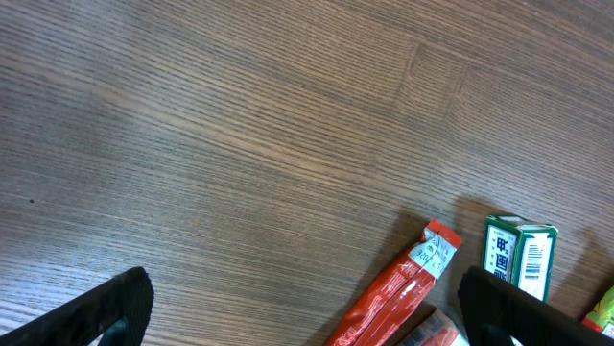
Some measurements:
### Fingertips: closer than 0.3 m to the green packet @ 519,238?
Yes

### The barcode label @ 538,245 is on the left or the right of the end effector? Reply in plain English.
To center on the barcode label @ 538,245, the arm must translate right.

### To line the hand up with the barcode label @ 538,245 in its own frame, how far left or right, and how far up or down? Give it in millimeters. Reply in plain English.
In gripper coordinates, pointing the fingers straight at the barcode label @ 538,245 calls for a shift of 140 mm right and 48 mm down.

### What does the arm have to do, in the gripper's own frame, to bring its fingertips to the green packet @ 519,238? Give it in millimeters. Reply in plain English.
In the end effector's own frame, reaching the green packet @ 519,238 takes a move of 128 mm right, 45 mm down and 79 mm forward.

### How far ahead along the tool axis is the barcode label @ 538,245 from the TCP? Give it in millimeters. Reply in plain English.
Along the gripper's pointing direction, the barcode label @ 538,245 lies ahead of the fingertips by 78 mm.

